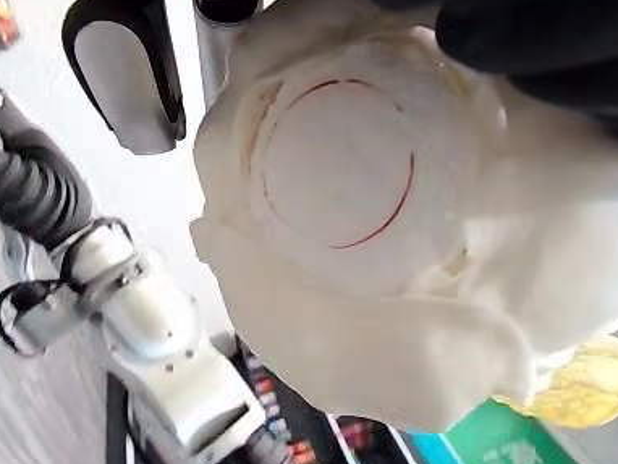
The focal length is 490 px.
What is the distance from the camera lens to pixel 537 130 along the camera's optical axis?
7.1 centimetres

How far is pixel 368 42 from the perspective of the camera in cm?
7.6

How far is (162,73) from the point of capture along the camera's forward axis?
0.348 ft

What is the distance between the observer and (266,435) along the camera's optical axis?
34.2cm

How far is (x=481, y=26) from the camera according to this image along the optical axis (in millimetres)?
58

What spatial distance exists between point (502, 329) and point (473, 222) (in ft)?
0.059

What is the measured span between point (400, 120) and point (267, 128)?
0.074 feet

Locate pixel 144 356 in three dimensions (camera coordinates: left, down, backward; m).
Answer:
(0.116, 0.088, -0.340)

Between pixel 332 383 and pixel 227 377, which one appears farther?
pixel 227 377

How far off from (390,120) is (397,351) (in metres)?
0.038

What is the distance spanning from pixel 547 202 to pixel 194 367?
1.046ft

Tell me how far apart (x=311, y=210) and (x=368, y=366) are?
0.096 ft

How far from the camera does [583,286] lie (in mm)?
73

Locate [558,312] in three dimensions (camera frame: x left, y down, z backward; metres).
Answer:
(-0.037, 0.012, -0.074)

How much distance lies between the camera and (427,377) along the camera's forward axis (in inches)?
3.18

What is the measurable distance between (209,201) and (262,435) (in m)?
0.288

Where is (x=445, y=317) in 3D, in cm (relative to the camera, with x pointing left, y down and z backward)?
(-2.2, 1.4, -7.8)

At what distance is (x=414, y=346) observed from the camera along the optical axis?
81mm

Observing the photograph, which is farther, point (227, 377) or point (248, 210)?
point (227, 377)

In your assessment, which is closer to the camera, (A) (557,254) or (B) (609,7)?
(B) (609,7)

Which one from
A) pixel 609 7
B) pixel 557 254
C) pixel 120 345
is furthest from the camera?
pixel 120 345

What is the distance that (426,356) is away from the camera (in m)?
0.080

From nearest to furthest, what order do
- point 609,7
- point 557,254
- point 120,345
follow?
point 609,7 → point 557,254 → point 120,345
